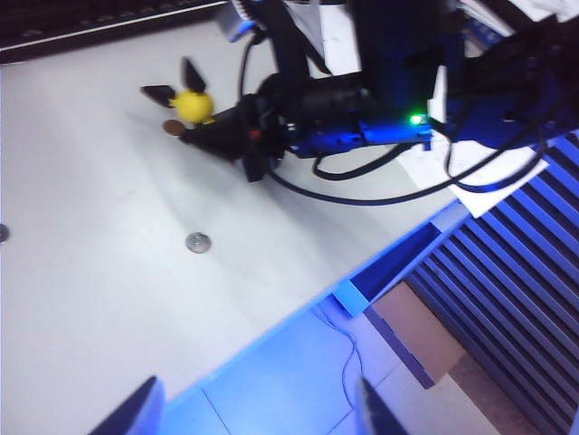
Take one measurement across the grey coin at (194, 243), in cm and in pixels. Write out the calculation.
Actual size ≈ 2.0 cm
Opposite edges: (185, 243), (212, 243)
Size in pixels = 212 - 185 = 27 px
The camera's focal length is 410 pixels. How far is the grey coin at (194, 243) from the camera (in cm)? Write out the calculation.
Distance from the camera = focal length * actual size / size in pixels = 410 * 2.0 / 27 = 30.4 cm
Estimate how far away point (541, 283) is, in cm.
103.9
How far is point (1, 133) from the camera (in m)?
0.316
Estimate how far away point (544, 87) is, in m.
0.237
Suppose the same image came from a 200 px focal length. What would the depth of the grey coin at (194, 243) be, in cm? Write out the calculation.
Distance from the camera = focal length * actual size / size in pixels = 200 * 2.0 / 27 = 14.8 cm
